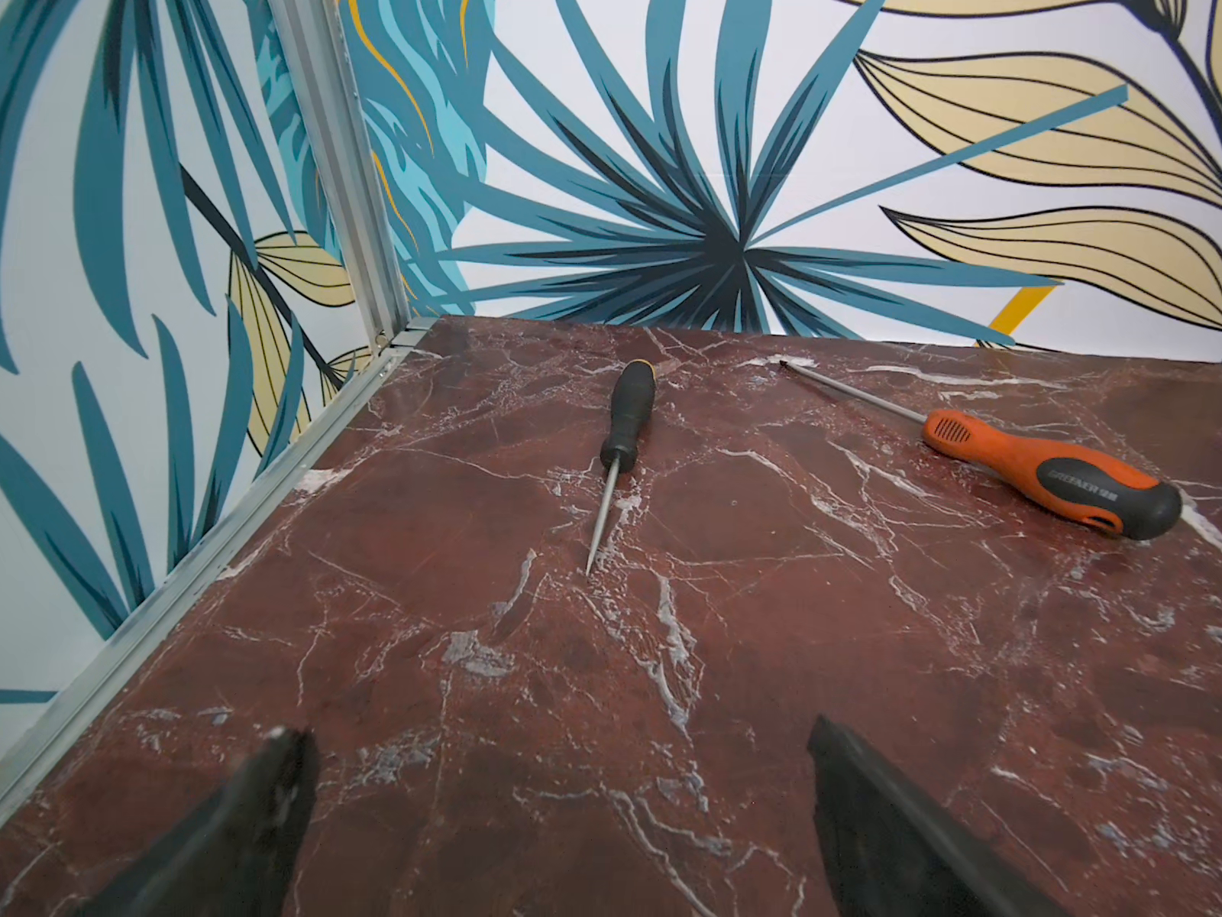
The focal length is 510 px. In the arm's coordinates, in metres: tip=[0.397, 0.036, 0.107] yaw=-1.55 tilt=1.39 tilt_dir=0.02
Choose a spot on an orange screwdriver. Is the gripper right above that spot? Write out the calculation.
Orange screwdriver: pixel (1074, 479)
Where the gripper would land: (564, 909)
Error right in the picture ≈ 0.241 m
Error up in the picture ≈ 0.138 m
Picture right, in the arm's axes = (cos(yaw), sin(yaw)) = (cos(-1.55), sin(-1.55)) = (0.021, -1.000)
Picture up, in the arm's axes = (-sin(yaw), cos(yaw)) = (1.000, 0.021)
Move = error right * picture right + error up * picture up = 0.241 * (0.021, -1.000) + 0.138 * (1.000, 0.021) = (0.143, -0.238) m
Goal = tip + move = (0.397, 0.036) + (0.143, -0.238) = (0.540, -0.202) m
Distance to move = sqrt(0.143^2 + (-0.238)^2) = 0.278 m
Lined up (within 0.02 m)? 0.278 >= 0.02, so no
